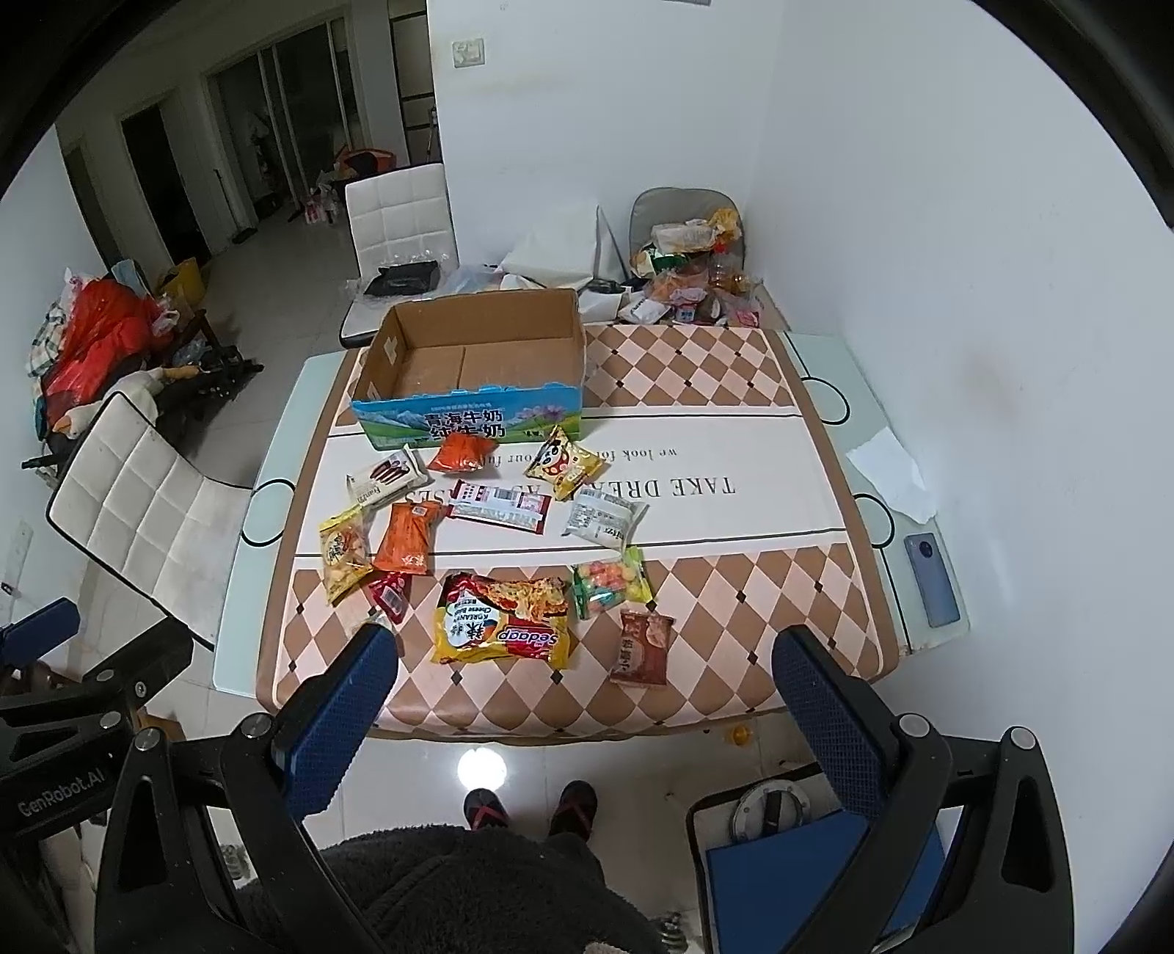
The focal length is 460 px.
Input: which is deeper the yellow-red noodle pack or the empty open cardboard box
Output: the empty open cardboard box
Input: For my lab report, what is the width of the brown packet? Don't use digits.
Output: six centimetres
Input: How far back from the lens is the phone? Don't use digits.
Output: fifty-three centimetres
